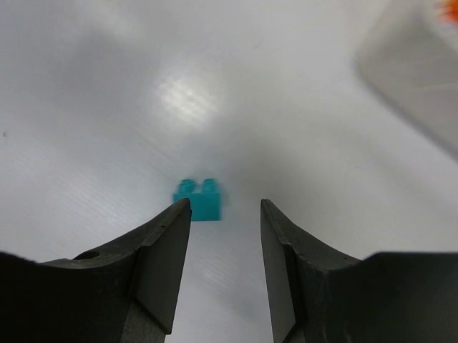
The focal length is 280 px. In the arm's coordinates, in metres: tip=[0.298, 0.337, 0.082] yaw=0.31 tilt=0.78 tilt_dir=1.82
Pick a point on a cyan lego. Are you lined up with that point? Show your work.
Cyan lego: pixel (205, 199)
Going straight down, the gripper lands at: (223, 186)
Offset right in the image ≈ -0.011 m
Offset up in the image ≈ -0.002 m
Image right, in the arm's axes = (cos(yaw), sin(yaw)) = (cos(0.31), sin(0.31)) = (0.952, 0.305)
Image up, in the arm's axes = (-sin(yaw), cos(yaw)) = (-0.305, 0.952)
Move = offset right * image right + offset up * image up = -0.011 * (0.952, 0.305) + (-0.002) * (-0.305, 0.952) = (-0.010, -0.005) m
Target = tip + move = (0.298, 0.337) + (-0.010, -0.005) = (0.288, 0.332) m
Length of the move = sqrt((-0.010)^2 + (-0.005)^2) = 0.011 m
Lined up (within 0.02 m)? 0.011 < 0.02, so yes
